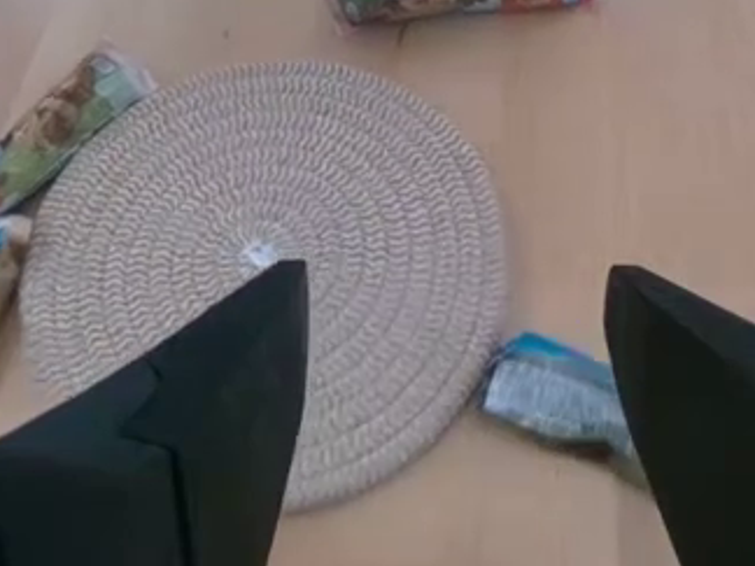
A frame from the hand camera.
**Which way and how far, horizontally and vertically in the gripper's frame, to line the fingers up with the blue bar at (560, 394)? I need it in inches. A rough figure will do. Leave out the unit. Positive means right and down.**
(2, 4)

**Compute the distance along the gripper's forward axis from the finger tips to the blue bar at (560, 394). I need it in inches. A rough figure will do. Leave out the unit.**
5

